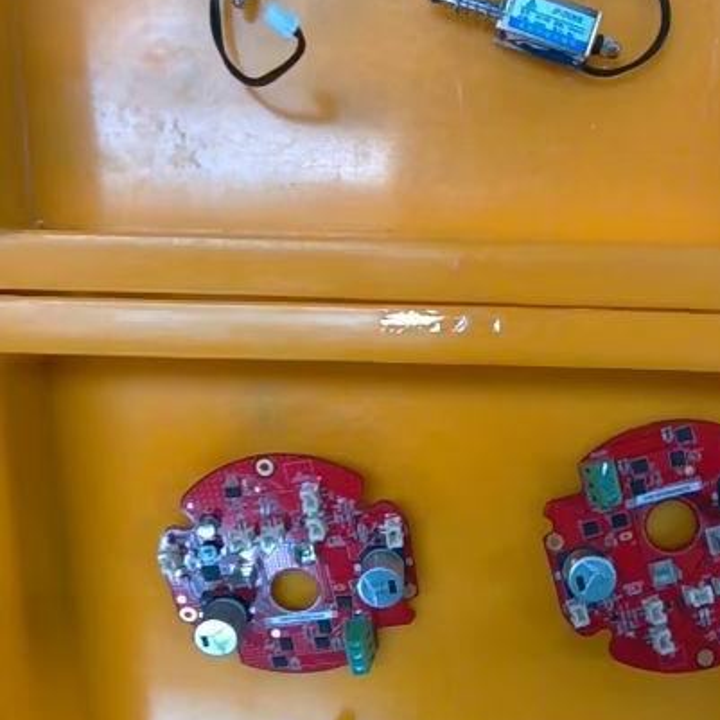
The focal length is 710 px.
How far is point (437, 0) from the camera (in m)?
0.218
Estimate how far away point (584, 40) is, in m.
0.212
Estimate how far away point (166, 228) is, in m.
0.241
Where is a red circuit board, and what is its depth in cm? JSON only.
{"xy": [255, 523], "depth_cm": 25.2}
